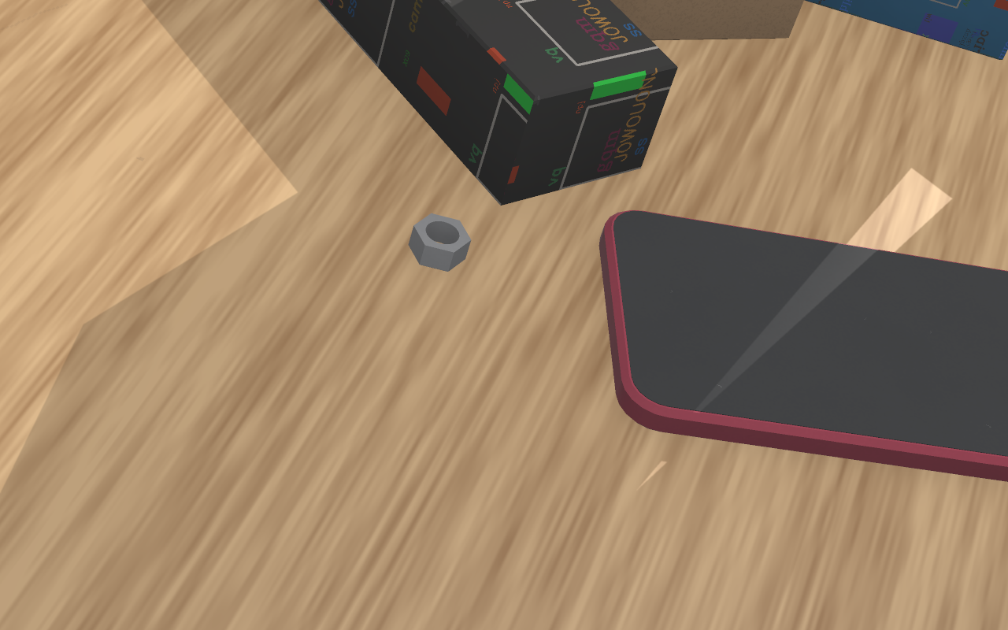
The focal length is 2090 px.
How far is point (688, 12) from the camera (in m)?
0.616
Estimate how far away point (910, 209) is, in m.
0.589
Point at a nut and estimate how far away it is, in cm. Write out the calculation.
Pixel: (441, 234)
Edges: (411, 235), (468, 249)
Apparent size = sqrt((468 - 411)^2 + (249 - 235)^2) = 59 px
True size ≈ 1.4 cm
Distance = focal length * true size / apparent size = 2090 * 1.4 / 59 = 49.6 cm
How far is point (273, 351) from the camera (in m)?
0.486
